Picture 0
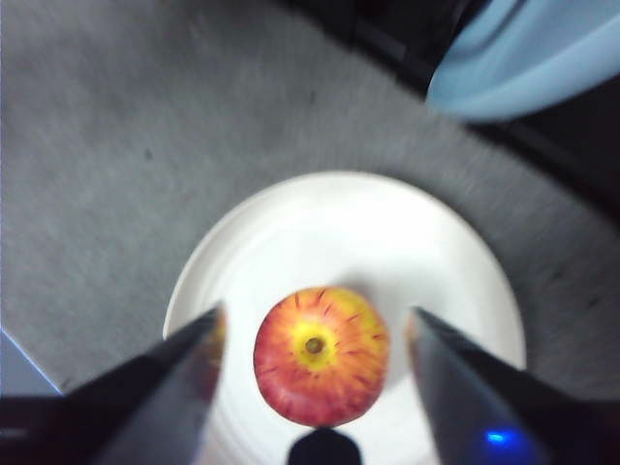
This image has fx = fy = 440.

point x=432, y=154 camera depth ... 28.6 centimetres
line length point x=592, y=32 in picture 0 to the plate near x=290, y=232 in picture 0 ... 18.9 centimetres
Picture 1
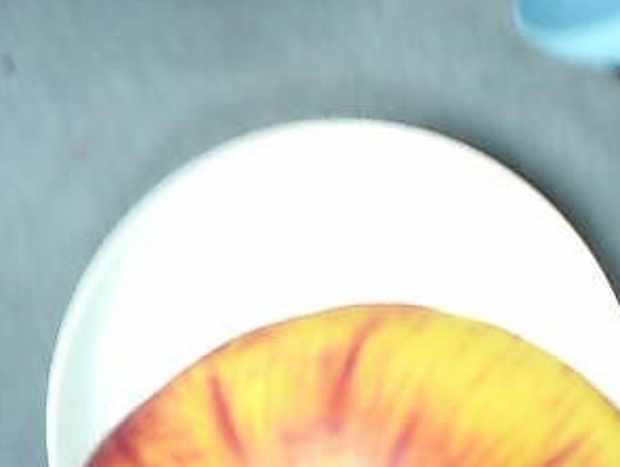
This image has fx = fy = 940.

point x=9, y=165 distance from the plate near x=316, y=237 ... 12.1 centimetres
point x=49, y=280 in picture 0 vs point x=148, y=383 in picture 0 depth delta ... 23.2 centimetres
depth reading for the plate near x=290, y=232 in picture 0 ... 28.0 centimetres
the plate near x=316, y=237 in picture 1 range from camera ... 35.0 centimetres
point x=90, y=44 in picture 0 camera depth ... 33.5 centimetres
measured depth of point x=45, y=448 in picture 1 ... 35.3 centimetres
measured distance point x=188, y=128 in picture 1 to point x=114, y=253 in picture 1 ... 5.9 centimetres
